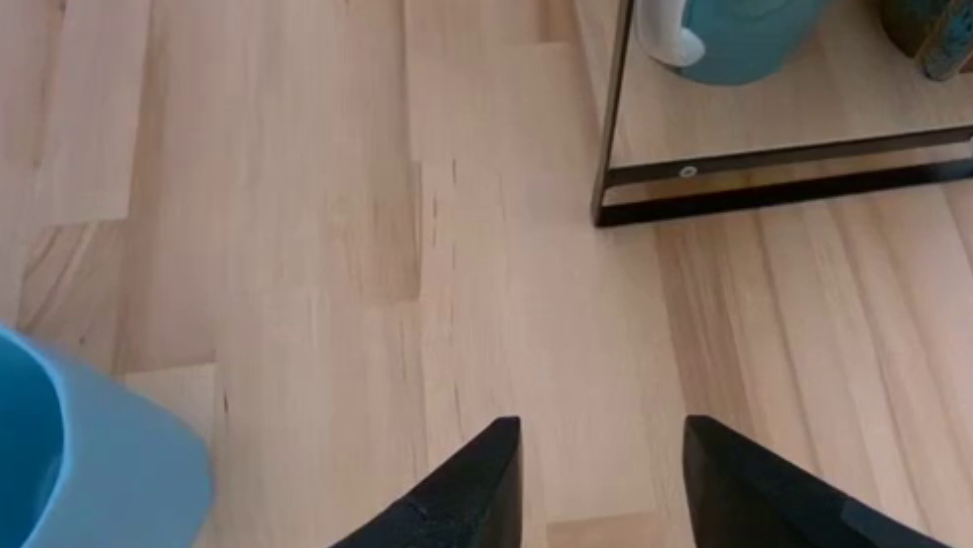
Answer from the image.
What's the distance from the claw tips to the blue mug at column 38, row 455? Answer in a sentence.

The blue mug at column 38, row 455 sits 26.5 cm from the gripper's fingertips.

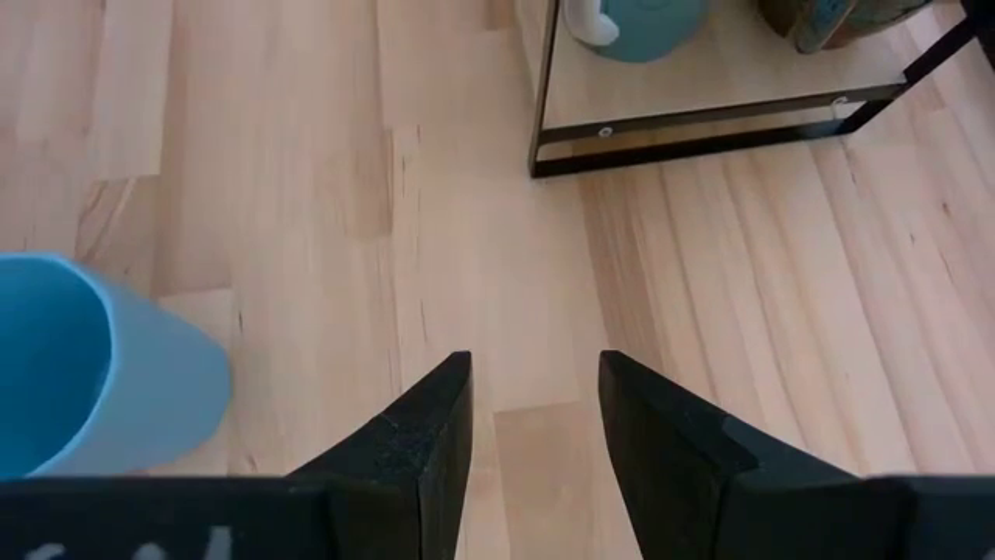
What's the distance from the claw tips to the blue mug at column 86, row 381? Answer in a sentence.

The blue mug at column 86, row 381 sits 26.6 cm from the gripper's fingertips.

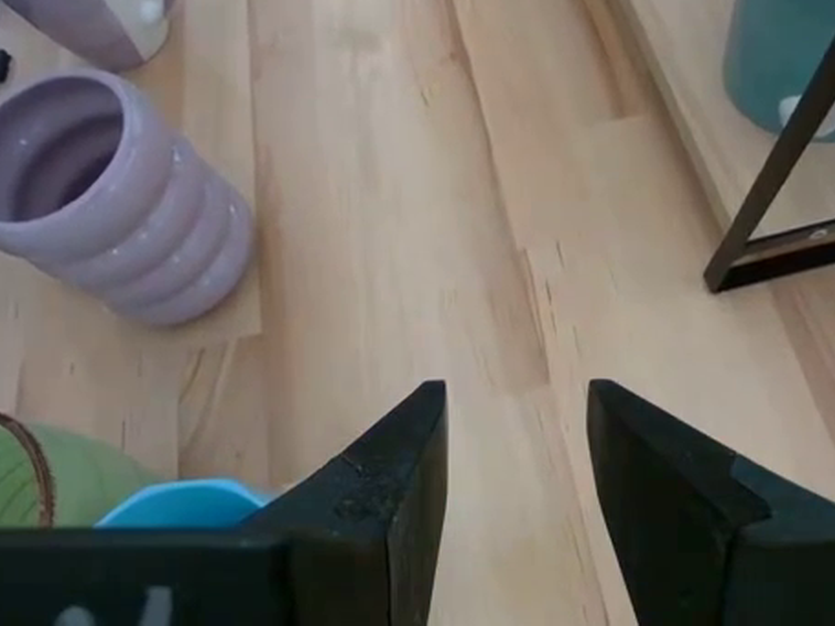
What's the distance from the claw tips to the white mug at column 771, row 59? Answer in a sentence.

The white mug at column 771, row 59 sits 20.5 cm from the gripper's fingertips.

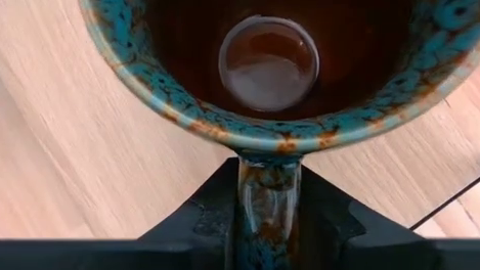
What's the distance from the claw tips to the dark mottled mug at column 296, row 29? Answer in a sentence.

The dark mottled mug at column 296, row 29 sits 8.1 cm from the gripper's fingertips.

